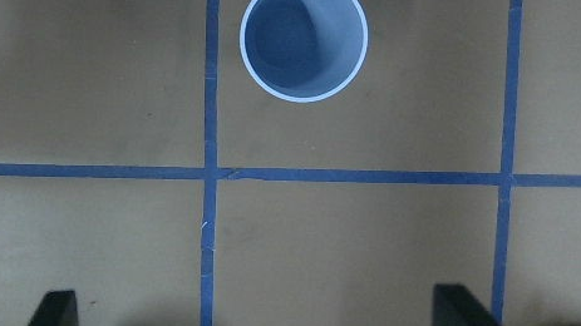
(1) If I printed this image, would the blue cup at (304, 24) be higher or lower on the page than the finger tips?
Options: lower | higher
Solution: higher
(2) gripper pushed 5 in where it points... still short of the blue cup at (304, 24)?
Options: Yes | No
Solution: Yes
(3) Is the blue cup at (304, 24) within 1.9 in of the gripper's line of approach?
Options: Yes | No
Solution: No
